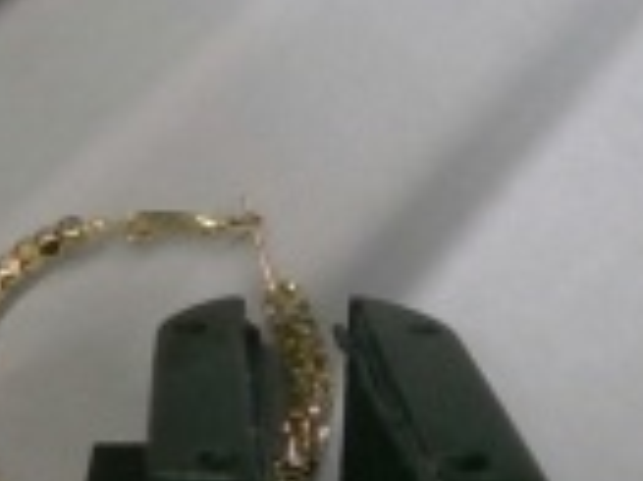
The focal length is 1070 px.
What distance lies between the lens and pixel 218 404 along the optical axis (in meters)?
0.08

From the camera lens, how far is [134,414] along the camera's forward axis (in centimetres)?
11.6

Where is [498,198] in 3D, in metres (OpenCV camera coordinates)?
(0.021, -0.005, 0.136)

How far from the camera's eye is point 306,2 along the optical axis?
14.9 centimetres

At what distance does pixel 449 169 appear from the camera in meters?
0.14

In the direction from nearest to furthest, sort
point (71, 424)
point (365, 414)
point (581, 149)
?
point (365, 414)
point (71, 424)
point (581, 149)

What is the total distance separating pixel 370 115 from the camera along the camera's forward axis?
140 millimetres

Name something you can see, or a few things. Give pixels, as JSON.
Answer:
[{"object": "hoop earring", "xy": [130, 385]}]

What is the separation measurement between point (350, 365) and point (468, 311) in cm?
3.6

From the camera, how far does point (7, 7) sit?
14.3 cm

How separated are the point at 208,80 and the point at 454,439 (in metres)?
0.07

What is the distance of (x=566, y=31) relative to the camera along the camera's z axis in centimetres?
15.0

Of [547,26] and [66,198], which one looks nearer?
[66,198]

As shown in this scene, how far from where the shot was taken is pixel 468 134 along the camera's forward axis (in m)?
0.14

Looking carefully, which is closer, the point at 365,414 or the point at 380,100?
the point at 365,414

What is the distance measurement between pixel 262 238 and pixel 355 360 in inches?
1.51

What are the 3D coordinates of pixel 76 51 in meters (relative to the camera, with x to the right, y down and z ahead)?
(-0.033, -0.025, 0.141)

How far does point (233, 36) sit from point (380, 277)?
40mm
